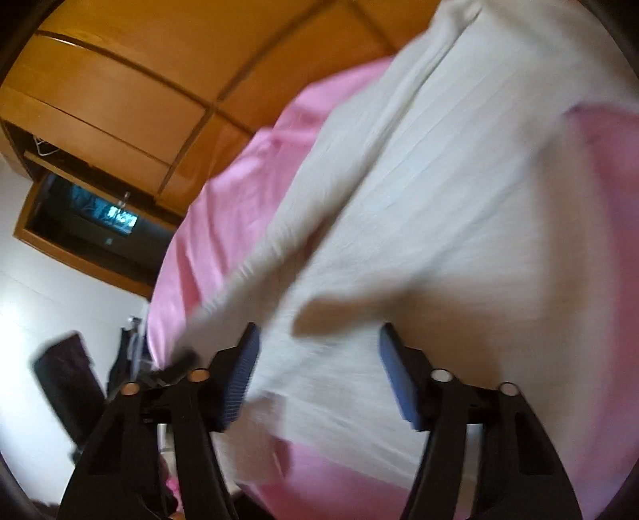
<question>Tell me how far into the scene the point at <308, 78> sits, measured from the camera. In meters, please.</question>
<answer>Around 0.349 m.</answer>
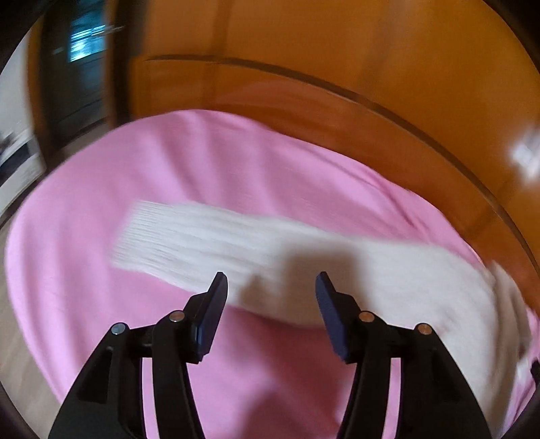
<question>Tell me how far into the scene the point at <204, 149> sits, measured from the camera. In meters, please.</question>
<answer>Around 0.270 m.</answer>
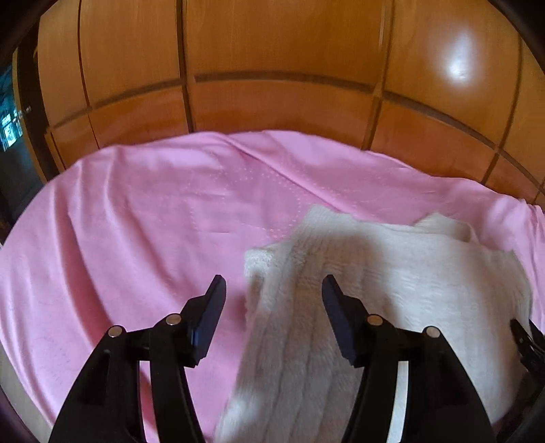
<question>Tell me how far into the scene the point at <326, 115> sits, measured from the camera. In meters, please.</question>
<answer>Around 0.365 m.</answer>
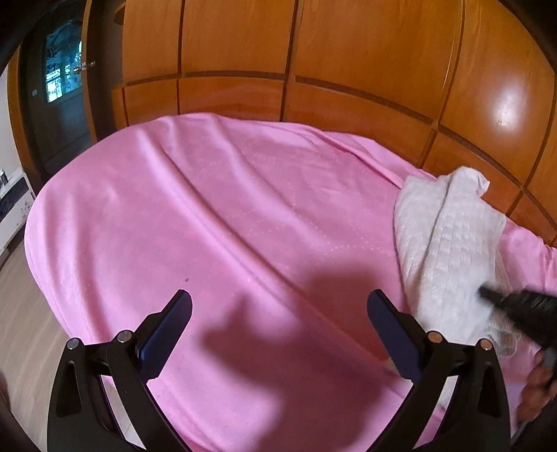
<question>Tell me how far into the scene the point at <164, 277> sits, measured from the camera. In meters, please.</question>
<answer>Around 0.183 m.</answer>
